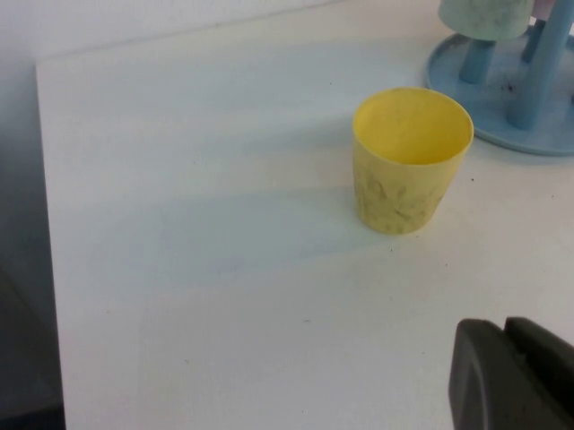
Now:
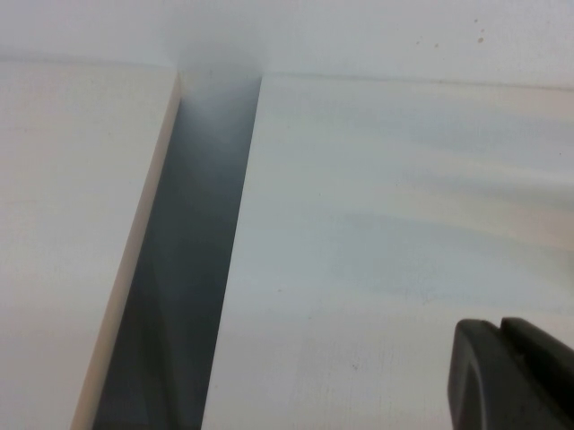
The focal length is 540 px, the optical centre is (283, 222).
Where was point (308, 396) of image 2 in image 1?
[154, 406]
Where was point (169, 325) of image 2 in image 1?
[43, 312]
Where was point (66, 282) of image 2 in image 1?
out of view
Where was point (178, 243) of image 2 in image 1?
[17, 241]
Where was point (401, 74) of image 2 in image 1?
[177, 27]
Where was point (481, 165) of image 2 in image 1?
[266, 117]
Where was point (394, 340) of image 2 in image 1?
[217, 326]
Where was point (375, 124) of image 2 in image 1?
[163, 95]
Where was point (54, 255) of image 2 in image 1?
out of view
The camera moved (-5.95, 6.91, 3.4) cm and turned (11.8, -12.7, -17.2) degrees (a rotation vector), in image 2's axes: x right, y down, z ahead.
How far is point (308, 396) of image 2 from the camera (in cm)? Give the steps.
In image 1: (154, 406)
Lens distortion: small
Without the rotation = (154, 406) rotated by (-11.8, 12.7, 17.2) degrees = (201, 497)
Parallax in x = 201 - 308 = -107 px
Pixels from centre = 201 - 283 = -82 px
Depth = (focal length * move right - pixels from centre * move ahead) / parallax = (540 * (-5.95) - (-82) * 3.4) / (-107) = (-3213 - (-278.8)) / (-107) = -2934.2 / (-107) = 27.4 cm
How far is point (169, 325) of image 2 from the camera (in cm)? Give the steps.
In image 1: (43, 312)
Lens distortion: small
Without the rotation = (43, 312) rotated by (-11.8, 12.7, 17.2) degrees = (136, 362)
Parallax in y = 362 - 325 = 37 px
Pixels from centre = 362 - 222 = 140 px
Depth = (focal length * move down - pixels from centre * move ahead) / parallax = (540 * 6.91 - 140 * 3.4) / 37 = (3731.4 - 476) / 37 = 3255.4 / 37 = 88.0 cm
